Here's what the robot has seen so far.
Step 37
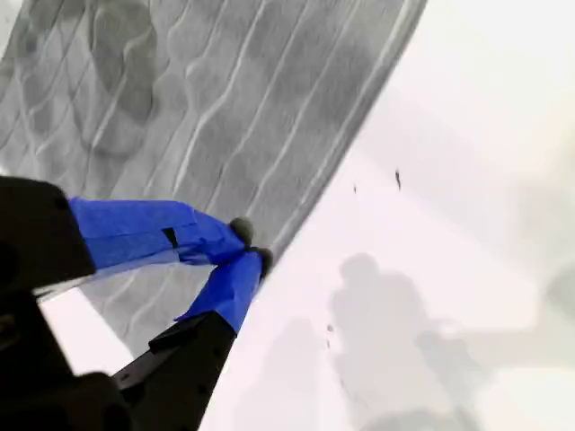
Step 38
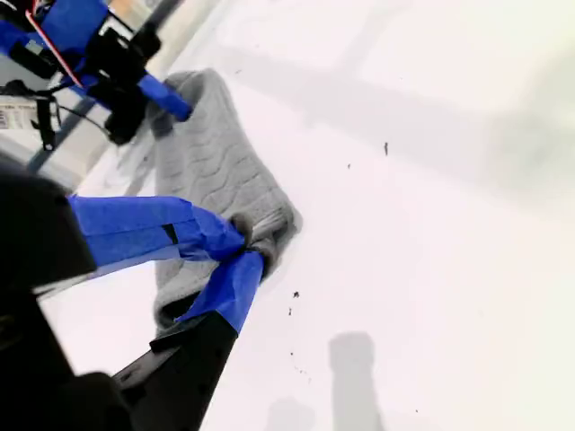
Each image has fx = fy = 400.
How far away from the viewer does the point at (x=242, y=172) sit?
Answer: about 27.8 centimeters
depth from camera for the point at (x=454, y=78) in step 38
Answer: about 19.1 centimeters
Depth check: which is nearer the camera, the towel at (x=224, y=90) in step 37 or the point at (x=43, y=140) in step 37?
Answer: the towel at (x=224, y=90) in step 37
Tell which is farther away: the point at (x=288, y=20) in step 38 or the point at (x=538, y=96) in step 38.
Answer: the point at (x=288, y=20) in step 38
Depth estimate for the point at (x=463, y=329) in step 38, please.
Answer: about 13.7 centimeters
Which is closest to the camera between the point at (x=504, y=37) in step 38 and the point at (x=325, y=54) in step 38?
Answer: the point at (x=504, y=37) in step 38
